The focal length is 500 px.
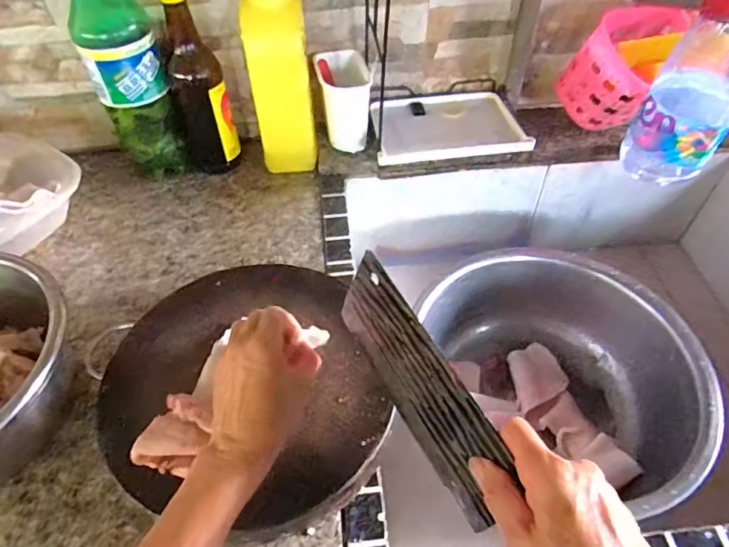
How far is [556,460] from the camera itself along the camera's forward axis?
0.271 metres

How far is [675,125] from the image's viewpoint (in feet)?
1.331

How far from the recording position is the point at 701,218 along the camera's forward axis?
0.770 metres

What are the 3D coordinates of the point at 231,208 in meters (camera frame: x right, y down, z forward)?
(-0.172, -0.084, 0.644)

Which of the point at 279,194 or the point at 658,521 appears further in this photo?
the point at 279,194

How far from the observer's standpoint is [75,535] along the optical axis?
0.397 meters

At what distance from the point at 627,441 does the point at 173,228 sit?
0.619m

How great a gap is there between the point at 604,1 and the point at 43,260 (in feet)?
2.474

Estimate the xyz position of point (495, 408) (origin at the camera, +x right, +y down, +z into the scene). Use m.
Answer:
(0.167, 0.173, 0.640)

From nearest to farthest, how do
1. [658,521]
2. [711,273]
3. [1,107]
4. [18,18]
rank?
1. [658,521]
2. [18,18]
3. [1,107]
4. [711,273]

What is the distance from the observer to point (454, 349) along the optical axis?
695 millimetres

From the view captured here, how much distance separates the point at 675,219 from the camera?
0.795m

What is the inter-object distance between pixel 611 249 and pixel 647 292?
272 mm

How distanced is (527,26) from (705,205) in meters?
0.401

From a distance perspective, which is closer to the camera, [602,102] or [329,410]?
[329,410]

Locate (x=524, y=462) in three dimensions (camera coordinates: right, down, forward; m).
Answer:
(0.090, 0.106, 0.279)

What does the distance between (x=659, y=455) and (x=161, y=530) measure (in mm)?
517

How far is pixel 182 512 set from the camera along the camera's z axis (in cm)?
32.0

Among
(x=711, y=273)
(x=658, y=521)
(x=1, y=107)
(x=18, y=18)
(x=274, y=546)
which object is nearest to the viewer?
(x=274, y=546)

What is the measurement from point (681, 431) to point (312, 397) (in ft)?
1.334

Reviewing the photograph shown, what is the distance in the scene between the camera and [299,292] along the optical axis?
528 millimetres

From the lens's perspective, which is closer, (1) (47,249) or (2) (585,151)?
(1) (47,249)

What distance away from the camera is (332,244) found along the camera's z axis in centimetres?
60.2
